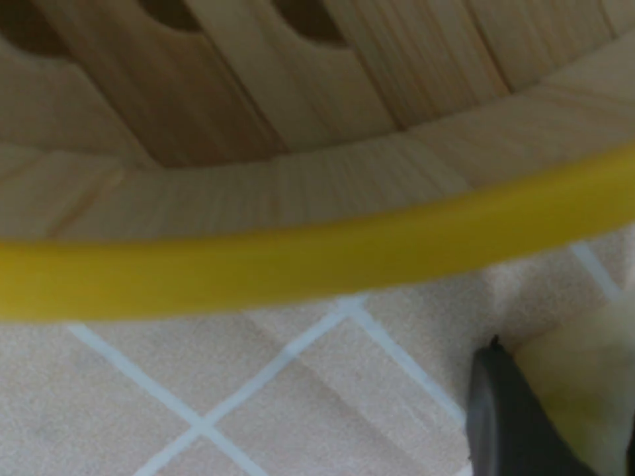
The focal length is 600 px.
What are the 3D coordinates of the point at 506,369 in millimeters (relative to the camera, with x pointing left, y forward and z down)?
(-31, 99, 22)

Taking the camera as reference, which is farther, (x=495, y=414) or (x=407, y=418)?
(x=407, y=418)

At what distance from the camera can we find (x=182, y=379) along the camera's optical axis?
0.379ft

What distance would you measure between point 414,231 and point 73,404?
0.260 ft

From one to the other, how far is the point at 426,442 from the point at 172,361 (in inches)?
2.18

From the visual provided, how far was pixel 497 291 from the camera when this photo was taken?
0.12 m

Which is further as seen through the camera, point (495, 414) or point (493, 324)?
point (493, 324)

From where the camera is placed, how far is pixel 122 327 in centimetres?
11.1

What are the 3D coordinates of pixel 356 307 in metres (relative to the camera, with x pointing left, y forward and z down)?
(-0.007, 0.114, 0.013)

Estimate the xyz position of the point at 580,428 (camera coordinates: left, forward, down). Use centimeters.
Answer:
(-4.7, 10.6, 3.4)

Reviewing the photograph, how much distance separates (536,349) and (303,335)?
0.04 metres

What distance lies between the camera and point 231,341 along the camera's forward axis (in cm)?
11.4

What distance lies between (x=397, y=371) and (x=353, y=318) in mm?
15

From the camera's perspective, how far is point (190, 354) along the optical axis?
4.48 inches

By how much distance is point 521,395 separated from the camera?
0.302 feet

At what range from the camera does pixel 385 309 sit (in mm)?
114

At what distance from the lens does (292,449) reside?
0.12m

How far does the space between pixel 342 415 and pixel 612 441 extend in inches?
1.94

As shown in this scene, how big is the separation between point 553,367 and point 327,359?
0.04 meters

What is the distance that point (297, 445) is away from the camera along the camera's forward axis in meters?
0.12
